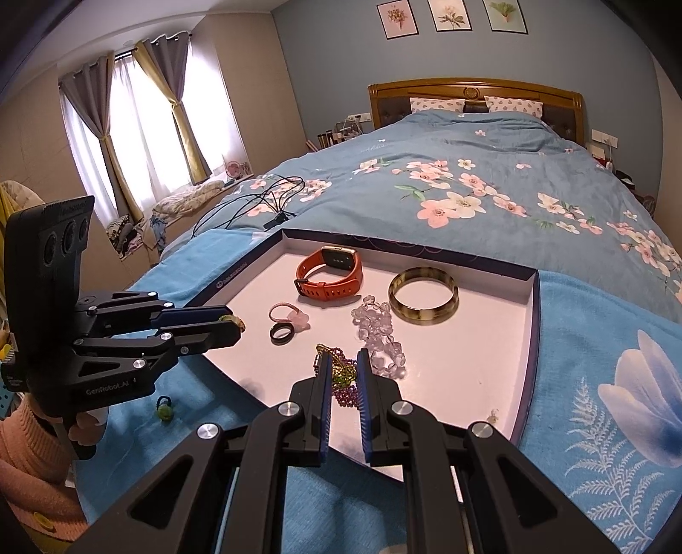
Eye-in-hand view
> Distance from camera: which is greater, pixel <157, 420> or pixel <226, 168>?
pixel <226, 168>
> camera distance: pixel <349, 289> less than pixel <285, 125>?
Yes.
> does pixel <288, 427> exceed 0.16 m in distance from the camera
No.
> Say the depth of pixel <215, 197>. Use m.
1.98
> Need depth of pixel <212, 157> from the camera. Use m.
2.17
